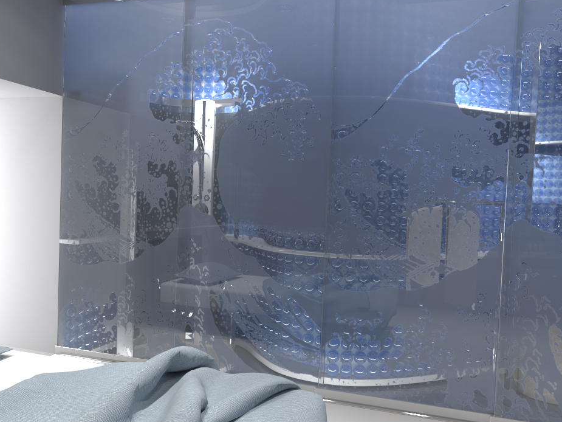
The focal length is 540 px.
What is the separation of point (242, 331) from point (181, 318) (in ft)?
1.52

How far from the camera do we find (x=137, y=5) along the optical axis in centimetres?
388

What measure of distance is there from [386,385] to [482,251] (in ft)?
3.30

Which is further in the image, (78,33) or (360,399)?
(78,33)

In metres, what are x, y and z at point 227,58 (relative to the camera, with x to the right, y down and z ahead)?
(-0.36, -1.03, 3.65)

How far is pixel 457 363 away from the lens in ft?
10.5

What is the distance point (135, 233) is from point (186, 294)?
23.7 inches

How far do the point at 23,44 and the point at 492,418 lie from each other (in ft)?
12.7

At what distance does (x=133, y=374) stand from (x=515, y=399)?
221cm

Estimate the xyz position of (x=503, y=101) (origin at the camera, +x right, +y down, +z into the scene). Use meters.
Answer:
(1.27, -0.63, 3.12)

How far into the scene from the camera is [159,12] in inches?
151

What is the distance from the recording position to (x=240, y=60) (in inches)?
143

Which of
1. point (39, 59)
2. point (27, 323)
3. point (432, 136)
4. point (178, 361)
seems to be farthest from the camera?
point (27, 323)

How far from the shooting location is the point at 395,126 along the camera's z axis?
3.30 metres

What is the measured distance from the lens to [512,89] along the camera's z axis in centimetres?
308

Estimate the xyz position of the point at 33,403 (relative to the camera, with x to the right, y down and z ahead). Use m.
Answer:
(-0.96, 0.74, 2.06)

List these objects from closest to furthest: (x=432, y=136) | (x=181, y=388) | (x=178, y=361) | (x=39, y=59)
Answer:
(x=181, y=388)
(x=178, y=361)
(x=432, y=136)
(x=39, y=59)

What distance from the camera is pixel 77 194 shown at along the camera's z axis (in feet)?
13.3

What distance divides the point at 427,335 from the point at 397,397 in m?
0.43

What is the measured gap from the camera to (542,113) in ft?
9.95

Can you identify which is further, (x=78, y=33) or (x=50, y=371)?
(x=78, y=33)

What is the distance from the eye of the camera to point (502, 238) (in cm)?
313

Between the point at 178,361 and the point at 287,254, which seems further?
the point at 287,254
